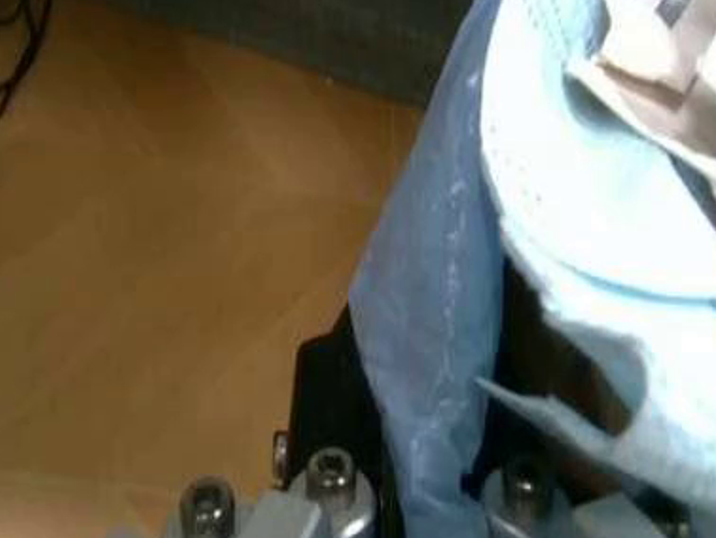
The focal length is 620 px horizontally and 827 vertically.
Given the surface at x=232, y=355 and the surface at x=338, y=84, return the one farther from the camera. the surface at x=338, y=84
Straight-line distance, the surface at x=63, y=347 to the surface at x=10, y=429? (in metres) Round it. about 0.10 metres
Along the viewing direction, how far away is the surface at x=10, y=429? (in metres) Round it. about 0.79 metres
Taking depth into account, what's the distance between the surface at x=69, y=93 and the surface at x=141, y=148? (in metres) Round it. about 0.13 metres
